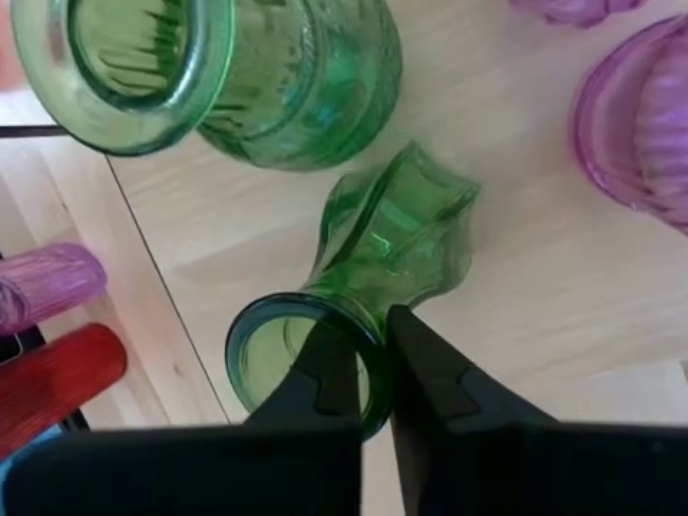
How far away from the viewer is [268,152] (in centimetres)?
14.0

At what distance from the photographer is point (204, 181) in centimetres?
23.8

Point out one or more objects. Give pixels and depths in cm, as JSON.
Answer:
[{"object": "faceted green vase", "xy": [353, 280], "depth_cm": 11.5}, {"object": "wider ribbed green vase", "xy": [224, 65], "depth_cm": 8.5}]

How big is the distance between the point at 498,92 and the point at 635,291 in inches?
3.86

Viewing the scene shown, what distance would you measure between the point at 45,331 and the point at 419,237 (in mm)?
360

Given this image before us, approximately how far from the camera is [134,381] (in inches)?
13.99

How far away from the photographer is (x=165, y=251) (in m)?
0.257

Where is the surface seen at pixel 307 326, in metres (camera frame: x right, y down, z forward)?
(-0.008, 0.015, 0.100)

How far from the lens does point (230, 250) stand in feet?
0.802

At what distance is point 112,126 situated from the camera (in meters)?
0.090

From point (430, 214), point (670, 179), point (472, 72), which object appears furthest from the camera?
point (472, 72)

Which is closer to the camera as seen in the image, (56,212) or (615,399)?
(615,399)

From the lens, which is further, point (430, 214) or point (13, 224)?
point (13, 224)

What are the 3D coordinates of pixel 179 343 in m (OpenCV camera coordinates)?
(-0.119, 0.062, 0.330)

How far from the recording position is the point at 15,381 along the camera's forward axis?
0.912 ft

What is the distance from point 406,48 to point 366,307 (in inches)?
5.35

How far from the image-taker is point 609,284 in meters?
0.197

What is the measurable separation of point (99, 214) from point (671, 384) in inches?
14.17
